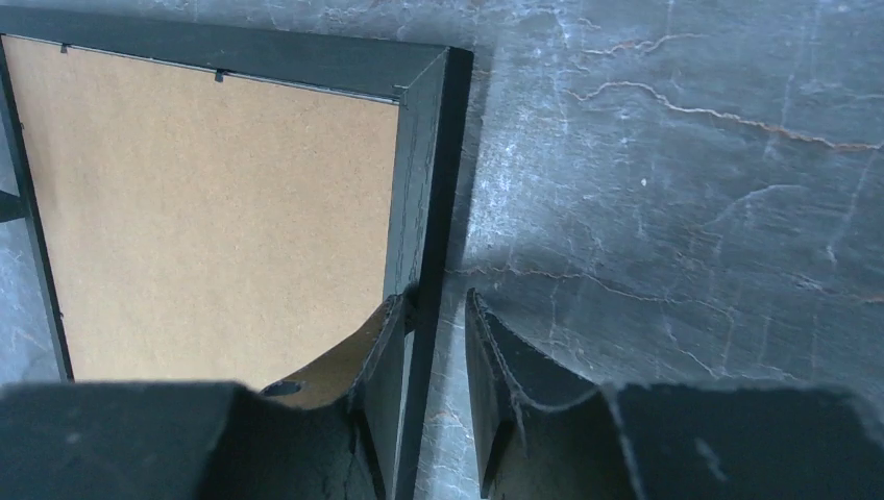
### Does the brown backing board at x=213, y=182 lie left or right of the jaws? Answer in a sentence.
In the photo, the brown backing board at x=213, y=182 is found to the left of the gripper.

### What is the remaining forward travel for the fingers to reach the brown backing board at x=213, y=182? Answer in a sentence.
The approach-axis offset between the TCP and the brown backing board at x=213, y=182 is 0.068 metres.

